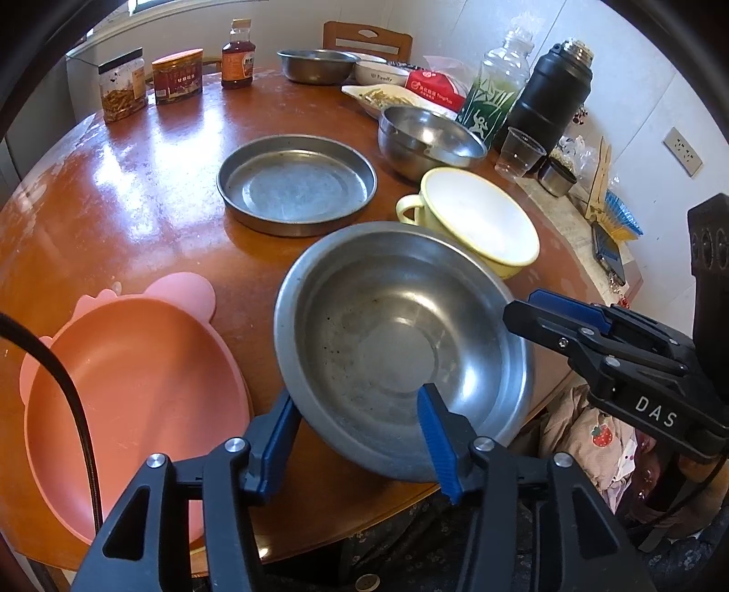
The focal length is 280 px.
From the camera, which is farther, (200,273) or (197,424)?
(200,273)

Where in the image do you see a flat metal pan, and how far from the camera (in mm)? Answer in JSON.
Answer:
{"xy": [296, 185], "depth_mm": 227}

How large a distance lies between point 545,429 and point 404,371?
1.818ft

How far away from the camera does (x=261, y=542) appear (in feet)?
0.344

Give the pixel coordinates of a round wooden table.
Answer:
[136, 182]

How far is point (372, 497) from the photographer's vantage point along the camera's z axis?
0.429 feet

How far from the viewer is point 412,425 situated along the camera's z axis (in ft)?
0.472

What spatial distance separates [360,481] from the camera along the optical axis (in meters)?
0.134

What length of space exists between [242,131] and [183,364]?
0.295 metres

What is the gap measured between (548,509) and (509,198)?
254 millimetres

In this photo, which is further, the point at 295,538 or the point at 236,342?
the point at 236,342

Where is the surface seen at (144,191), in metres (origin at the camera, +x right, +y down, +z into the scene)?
(-0.215, -0.124, 0.191)

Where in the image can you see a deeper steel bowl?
[428,140]

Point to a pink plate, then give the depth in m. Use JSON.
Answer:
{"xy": [131, 391], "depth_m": 0.113}

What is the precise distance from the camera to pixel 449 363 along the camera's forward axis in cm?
16.8

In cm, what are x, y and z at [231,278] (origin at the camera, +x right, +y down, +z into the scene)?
(-8.8, -2.7, 17.2)

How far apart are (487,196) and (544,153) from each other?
20.5 cm

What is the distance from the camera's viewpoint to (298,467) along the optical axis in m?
0.131

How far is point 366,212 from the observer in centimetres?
23.0

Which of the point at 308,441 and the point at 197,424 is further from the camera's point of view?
the point at 308,441

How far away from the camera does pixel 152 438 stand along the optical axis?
0.108 metres
